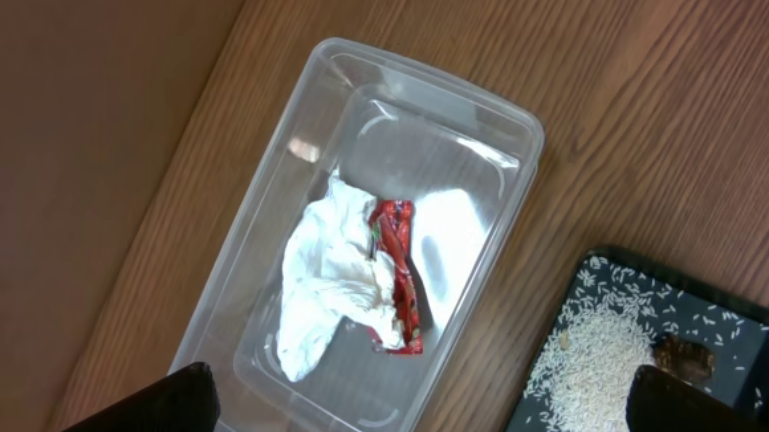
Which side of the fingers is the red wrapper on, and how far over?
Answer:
Roughly 2.9 centimeters left for the red wrapper.
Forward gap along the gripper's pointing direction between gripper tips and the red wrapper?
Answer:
About 28.5 centimeters, forward only.
